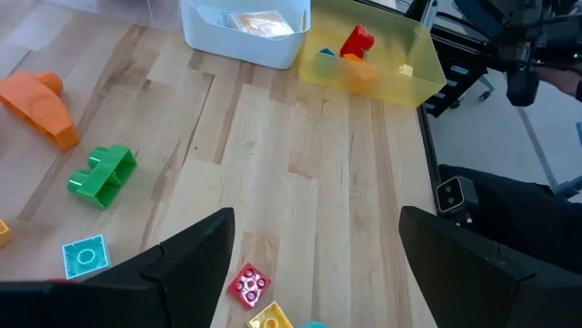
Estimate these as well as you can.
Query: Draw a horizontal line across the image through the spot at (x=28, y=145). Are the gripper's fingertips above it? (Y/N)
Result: N.
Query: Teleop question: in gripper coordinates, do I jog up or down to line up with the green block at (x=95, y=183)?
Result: In the tool frame, the vertical direction toward the green block at (x=95, y=183) is down.
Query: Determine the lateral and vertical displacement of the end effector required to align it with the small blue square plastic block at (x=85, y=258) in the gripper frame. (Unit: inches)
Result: It's 7.9 in to the left and 4.5 in down.
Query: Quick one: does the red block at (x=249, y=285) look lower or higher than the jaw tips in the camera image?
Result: The red block at (x=249, y=285) is lower in the camera image.
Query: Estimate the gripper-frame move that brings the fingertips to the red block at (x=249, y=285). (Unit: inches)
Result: Using the gripper's own axes, the move from the fingertips to the red block at (x=249, y=285) is 2.2 in to the left, 6.2 in down and 5.5 in forward.
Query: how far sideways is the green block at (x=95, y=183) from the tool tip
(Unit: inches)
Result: Something like 8.2 in to the left.
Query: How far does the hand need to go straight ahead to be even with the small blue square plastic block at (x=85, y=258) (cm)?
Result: 12.4 cm forward.
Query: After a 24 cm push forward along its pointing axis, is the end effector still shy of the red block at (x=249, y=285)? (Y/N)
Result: N
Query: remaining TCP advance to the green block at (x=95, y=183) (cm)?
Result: That'd be 17.1 cm.
